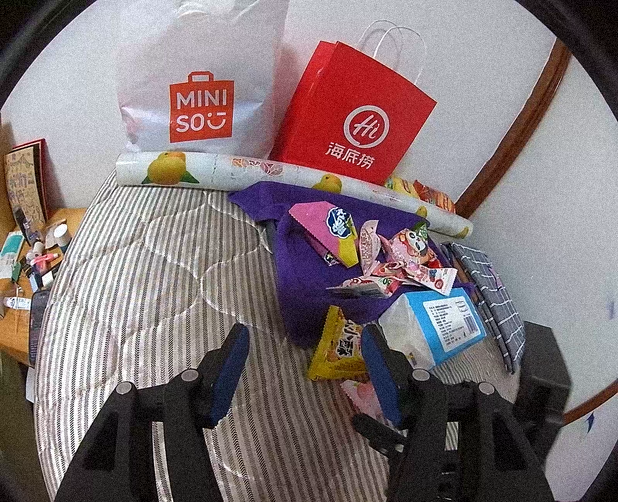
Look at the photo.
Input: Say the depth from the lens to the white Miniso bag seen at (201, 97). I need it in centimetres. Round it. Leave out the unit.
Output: 23
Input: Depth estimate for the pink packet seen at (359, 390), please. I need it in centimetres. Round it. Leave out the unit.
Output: 18
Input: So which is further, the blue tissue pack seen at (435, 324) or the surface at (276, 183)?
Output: surface at (276, 183)
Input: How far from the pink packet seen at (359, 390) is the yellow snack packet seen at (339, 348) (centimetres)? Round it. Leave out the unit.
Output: 4
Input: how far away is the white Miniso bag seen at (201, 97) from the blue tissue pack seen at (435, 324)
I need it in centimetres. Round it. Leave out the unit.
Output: 40
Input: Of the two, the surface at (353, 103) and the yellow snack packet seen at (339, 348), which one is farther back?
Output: surface at (353, 103)
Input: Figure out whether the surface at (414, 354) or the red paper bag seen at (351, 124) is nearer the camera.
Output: surface at (414, 354)
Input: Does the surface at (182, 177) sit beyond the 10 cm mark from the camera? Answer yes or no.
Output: Yes
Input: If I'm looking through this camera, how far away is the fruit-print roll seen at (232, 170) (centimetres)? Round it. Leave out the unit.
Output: 30
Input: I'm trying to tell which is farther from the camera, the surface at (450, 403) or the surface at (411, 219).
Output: surface at (411, 219)
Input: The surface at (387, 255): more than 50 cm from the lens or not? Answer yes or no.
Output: No
